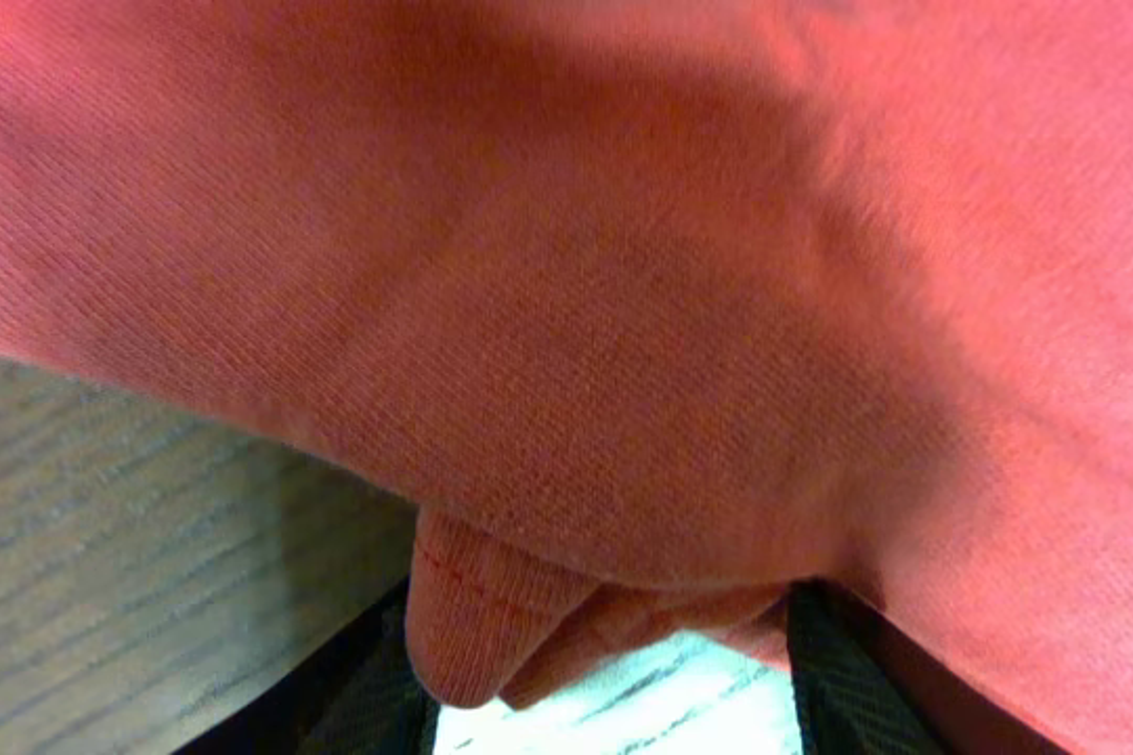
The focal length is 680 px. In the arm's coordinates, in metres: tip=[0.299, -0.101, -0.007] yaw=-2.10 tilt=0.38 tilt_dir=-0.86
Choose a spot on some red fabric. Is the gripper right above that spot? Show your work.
Red fabric: pixel (731, 405)
Spot straight below the gripper: (609, 624)
Offset right in the picture ≈ 0.009 m
Offset up in the picture ≈ 0.033 m
Picture right, in the arm's axes = (cos(yaw), sin(yaw)) = (cos(-2.10), sin(-2.10)) = (-0.505, -0.863)
Picture up, in the arm's axes = (-sin(yaw), cos(yaw)) = (0.863, -0.505)
Move = offset right * picture right + offset up * picture up = 0.009 * (-0.505, -0.863) + 0.033 * (0.863, -0.505) = (0.024, -0.024) m
Target = tip + move = (0.299, -0.101) + (0.024, -0.024) = (0.323, -0.125) m
Distance to move = sqrt(0.024^2 + (-0.024)^2) = 0.034 m
Lined up (within 0.02 m)? 0.034 >= 0.02, so no
